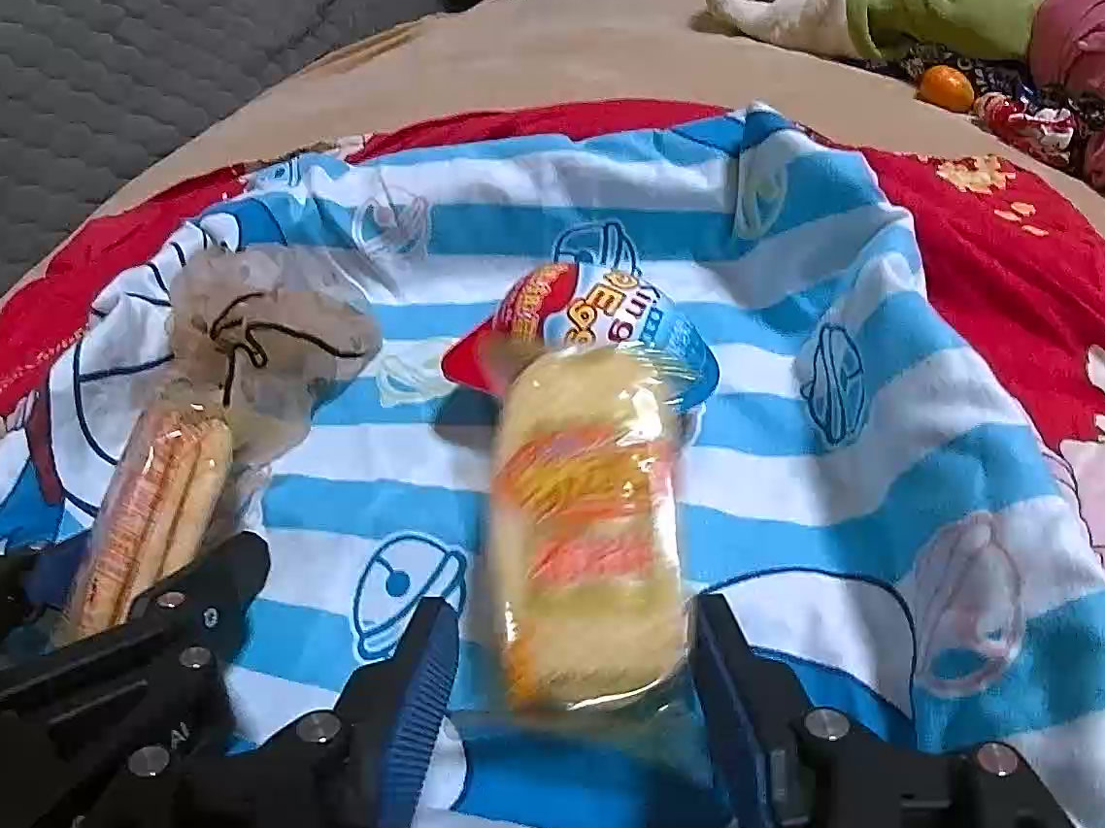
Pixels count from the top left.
the blurred yellow bread pack @ (584, 537) physical width (centimetres) = 4
foreground pick, the blurred yellow bread pack @ (584, 537) vs the red floral bedspread @ (1069, 284) = blurred yellow bread pack
